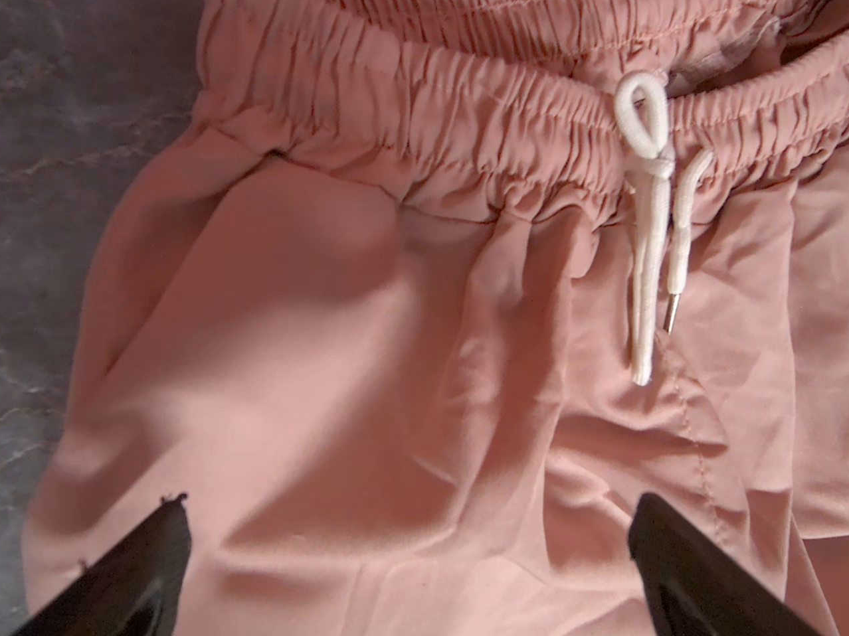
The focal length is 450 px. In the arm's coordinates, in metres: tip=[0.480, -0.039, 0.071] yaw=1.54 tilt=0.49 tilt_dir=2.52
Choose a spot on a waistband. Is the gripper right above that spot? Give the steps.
Waistband: at (466, 77)
Going straight down, the gripper lands at: (361, 428)
Offset right in the picture: about 0.027 m
Offset up in the picture: about 0.099 m
Picture right, in the arm's axes = (cos(yaw), sin(yaw)) = (cos(1.54), sin(1.54)) = (0.031, 1.000)
Picture up, in the arm's axes = (-sin(yaw), cos(yaw)) = (-1.000, 0.031)
Move = offset right * picture right + offset up * picture up = 0.027 * (0.031, 1.000) + 0.099 * (-1.000, 0.031) = (-0.098, 0.030) m
New position = tip + move = (0.480, -0.039) + (-0.098, 0.030) = (0.382, -0.009) m
Distance to move = sqrt((-0.098)^2 + 0.030^2) = 0.102 m
Lined up (within 0.02 m)? 0.102 >= 0.02, so no
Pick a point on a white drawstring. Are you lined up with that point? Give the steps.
White drawstring: at (648, 141)
Going straight down, the gripper lands at: (361, 428)
Offset right in the picture: about 0.082 m
Offset up in the picture: about 0.084 m
Picture right, in the arm's axes = (cos(yaw), sin(yaw)) = (cos(1.54), sin(1.54)) = (0.031, 1.000)
Picture up, in the arm's axes = (-sin(yaw), cos(yaw)) = (-1.000, 0.031)
Move = offset right * picture right + offset up * picture up = 0.082 * (0.031, 1.000) + 0.084 * (-1.000, 0.031) = (-0.081, 0.085) m
New position = tip + move = (0.480, -0.039) + (-0.081, 0.085) = (0.399, 0.046) m
Distance to move = sqrt((-0.081)^2 + 0.085^2) = 0.117 m
Lined up (within 0.02 m)? 0.117 >= 0.02, so no
